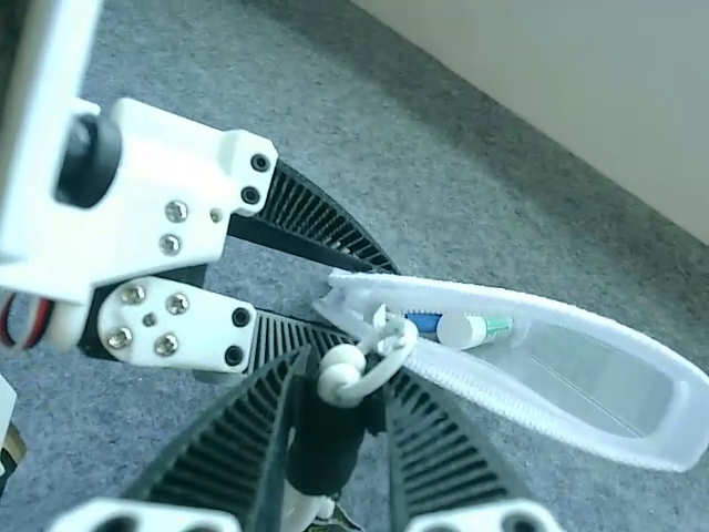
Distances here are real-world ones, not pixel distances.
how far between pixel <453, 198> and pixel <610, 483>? 9.4 in
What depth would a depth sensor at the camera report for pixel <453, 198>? 16.9 in
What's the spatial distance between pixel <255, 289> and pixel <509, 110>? 14.0 in
